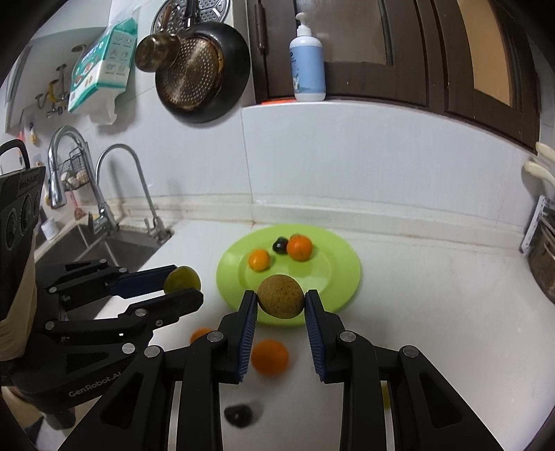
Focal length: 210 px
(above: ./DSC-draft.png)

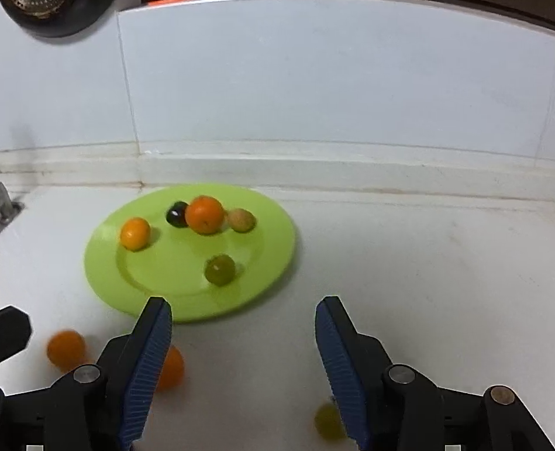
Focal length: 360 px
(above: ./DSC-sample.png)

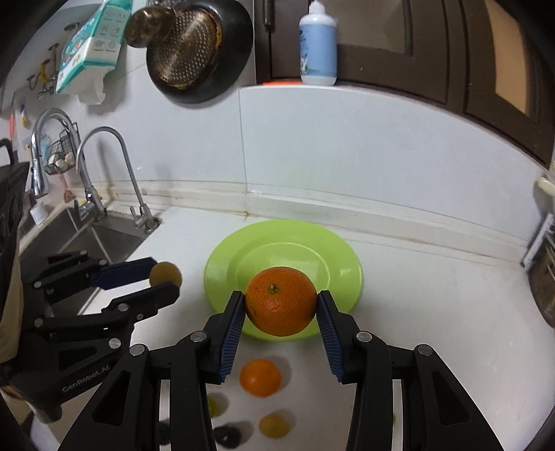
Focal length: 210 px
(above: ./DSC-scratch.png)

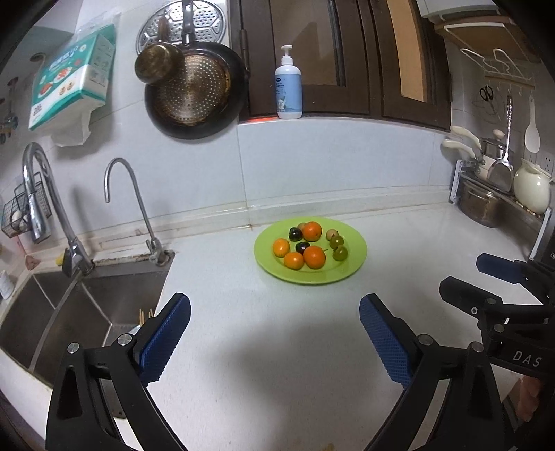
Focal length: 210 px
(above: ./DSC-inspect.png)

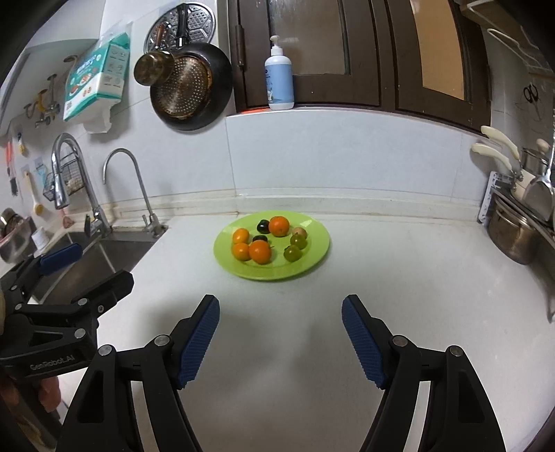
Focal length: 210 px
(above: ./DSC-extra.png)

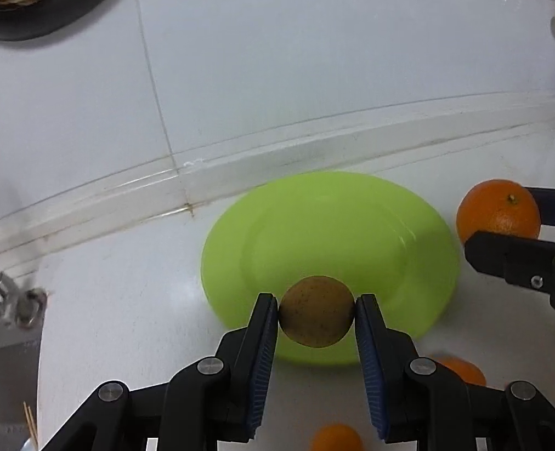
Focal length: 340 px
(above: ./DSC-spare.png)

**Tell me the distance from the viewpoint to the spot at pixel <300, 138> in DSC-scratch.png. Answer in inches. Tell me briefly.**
Roughly 12.6 in from the viewpoint.

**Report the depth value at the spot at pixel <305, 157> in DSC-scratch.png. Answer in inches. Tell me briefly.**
Close to 13.4 in.

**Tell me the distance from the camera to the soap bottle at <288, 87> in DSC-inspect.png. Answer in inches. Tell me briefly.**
15.2 in from the camera.

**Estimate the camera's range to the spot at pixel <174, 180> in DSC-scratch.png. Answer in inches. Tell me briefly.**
17.6 in.

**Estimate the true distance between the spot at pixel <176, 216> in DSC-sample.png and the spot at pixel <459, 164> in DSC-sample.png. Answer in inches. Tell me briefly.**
Around 14.5 in, point to point.

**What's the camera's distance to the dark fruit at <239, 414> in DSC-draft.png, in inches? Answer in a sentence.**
Its depth is about 5.6 in.

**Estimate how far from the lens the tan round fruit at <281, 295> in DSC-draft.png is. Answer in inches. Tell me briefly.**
Depth: 4.2 in.

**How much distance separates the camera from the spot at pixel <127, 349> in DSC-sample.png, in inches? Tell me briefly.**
Close to 3.4 in.

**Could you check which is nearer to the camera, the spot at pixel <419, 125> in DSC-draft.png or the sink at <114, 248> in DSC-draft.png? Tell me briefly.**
Going with the spot at pixel <419, 125> in DSC-draft.png.

